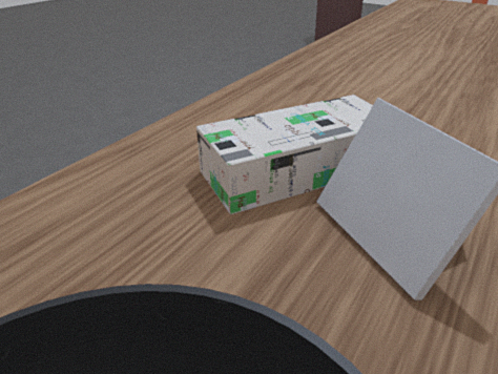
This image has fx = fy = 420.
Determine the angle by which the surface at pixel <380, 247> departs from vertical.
30°
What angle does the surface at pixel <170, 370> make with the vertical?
26°
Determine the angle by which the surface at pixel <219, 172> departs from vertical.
0°
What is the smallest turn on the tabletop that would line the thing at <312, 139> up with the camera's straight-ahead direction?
65°
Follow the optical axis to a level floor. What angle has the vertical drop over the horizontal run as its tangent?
34°
